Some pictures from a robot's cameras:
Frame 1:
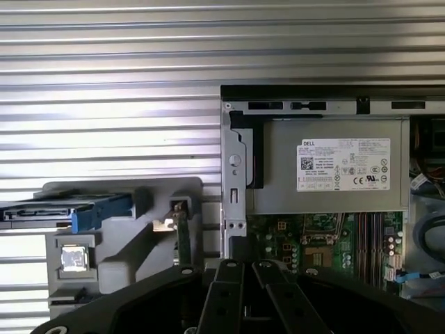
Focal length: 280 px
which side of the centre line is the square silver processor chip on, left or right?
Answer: Left
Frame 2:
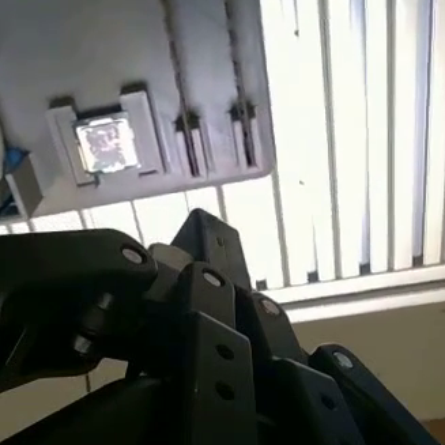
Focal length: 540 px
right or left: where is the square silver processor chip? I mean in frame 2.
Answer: Left
